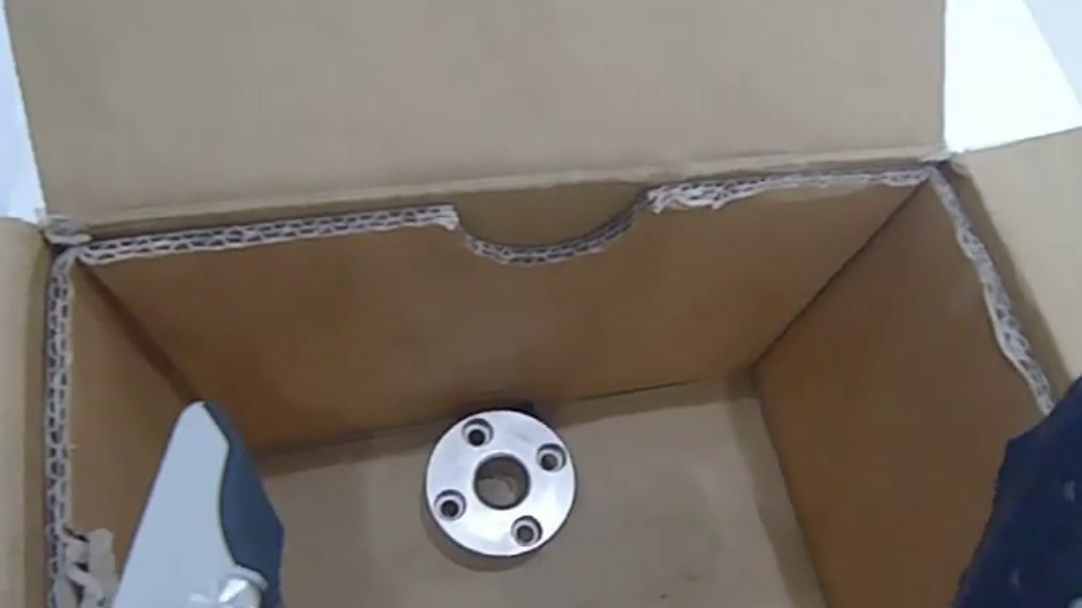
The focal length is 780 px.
> the round metal flange seen at (498, 485) broader than 0.096 m
Return JSON.
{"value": false}
